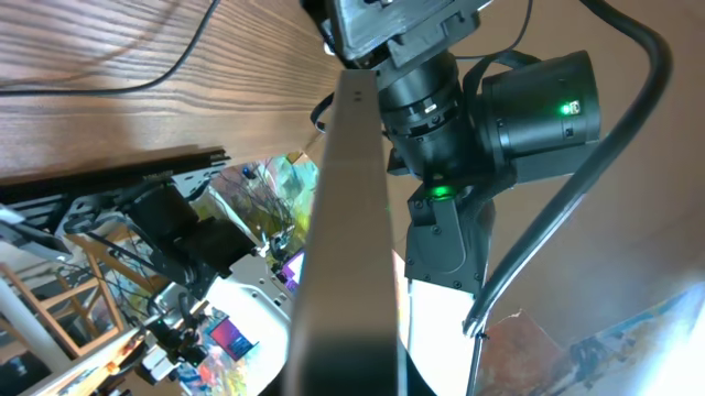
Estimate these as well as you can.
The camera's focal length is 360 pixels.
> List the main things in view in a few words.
Robot arms, black cables, wooden surface, colourful clutter
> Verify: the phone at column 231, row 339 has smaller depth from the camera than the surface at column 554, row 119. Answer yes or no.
no
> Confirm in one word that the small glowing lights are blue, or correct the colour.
Green
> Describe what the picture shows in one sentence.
A tilted wide-angle view shows black and white robot arms with cables beside a wood-grained surface, with colourful clutter in the background.
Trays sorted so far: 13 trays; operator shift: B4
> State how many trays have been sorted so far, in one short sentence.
13 trays have been sorted so far.
